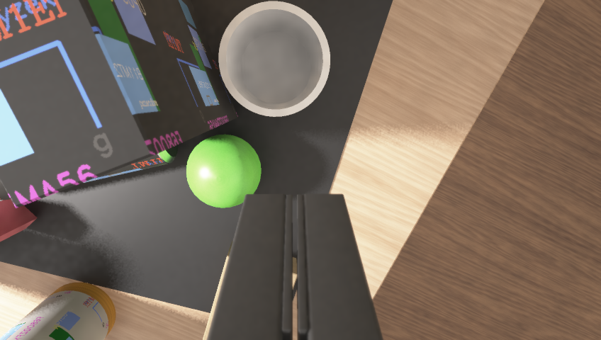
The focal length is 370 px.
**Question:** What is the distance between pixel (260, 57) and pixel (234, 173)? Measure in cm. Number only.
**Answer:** 10

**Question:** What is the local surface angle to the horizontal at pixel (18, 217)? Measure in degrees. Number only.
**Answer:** 90

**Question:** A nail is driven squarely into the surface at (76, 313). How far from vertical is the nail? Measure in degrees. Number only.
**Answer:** 90

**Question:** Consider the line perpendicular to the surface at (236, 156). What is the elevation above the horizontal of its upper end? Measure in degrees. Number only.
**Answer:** 47

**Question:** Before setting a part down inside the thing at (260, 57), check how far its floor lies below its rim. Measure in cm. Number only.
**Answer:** 6

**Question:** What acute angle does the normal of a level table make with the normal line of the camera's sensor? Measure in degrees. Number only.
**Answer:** 11

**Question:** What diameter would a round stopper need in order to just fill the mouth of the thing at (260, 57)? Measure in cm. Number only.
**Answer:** 6

